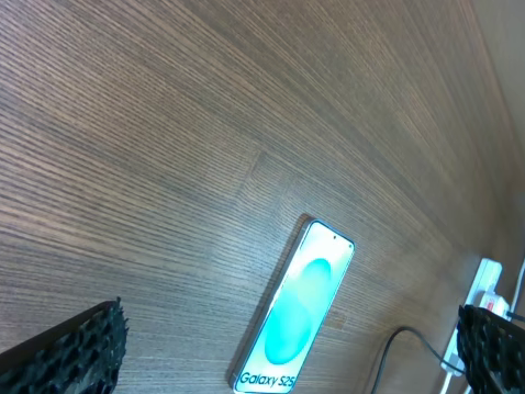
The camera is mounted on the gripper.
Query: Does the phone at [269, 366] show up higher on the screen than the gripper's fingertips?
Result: no
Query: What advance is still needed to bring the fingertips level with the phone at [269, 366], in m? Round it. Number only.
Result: 0.13
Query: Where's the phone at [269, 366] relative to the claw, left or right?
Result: left
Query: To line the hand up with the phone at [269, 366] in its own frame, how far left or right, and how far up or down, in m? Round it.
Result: 0.02 left, then 0.18 down
